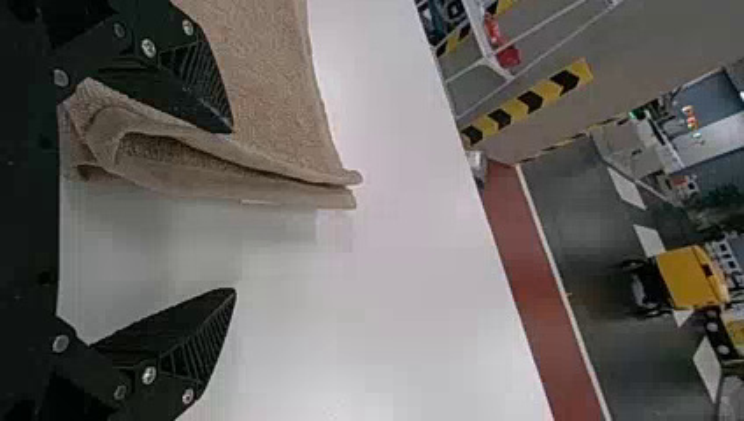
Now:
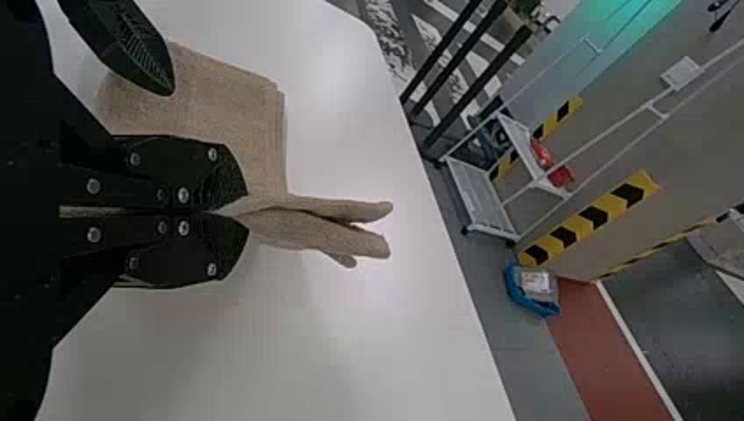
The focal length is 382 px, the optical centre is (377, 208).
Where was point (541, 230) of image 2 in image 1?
[480, 111]
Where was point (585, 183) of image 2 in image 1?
[529, 66]
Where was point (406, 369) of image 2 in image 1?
[411, 171]
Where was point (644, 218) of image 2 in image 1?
[572, 107]
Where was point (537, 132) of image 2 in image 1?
[491, 8]
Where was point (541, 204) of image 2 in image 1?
[485, 84]
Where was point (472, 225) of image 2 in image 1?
hidden
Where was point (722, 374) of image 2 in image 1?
[592, 245]
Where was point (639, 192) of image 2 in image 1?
[575, 79]
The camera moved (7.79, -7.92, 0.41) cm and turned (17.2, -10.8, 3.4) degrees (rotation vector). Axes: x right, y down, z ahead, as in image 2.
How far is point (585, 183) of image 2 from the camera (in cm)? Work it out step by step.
Same point in image 1: (529, 66)
Lens distortion: small
Corrected for the turn = (529, 66) rotated by (-17.2, 10.8, -3.4) degrees = (600, 169)
Shift in x = 600 - 585 = 15 px
Pixels from centre = 600 - 377 = 223 px
Depth = (focal length * move right - pixels from centre * move ahead) / shift = (382 * 7.79 - 223 * 0.41) / 15 = (2975.78 - 91.43) / 15 = 2884.35 / 15 = 192.3 cm
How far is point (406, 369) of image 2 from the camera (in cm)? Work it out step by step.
Same point in image 1: (411, 171)
Lens distortion: small
Corrected for the turn = (411, 171) rotated by (-17.2, 10.8, -3.4) degrees = (489, 284)
Shift in y = 284 - 369 = -85 px
Pixels from centre = 284 - 208 = 76 px
Depth = (focal length * move down - pixels from centre * move ahead) / shift = (382 * (-7.92) - 76 * 0.41) / (-85) = (-3025.44 - 31.16) / (-85) = -3056.6 / (-85) = 36.0 cm
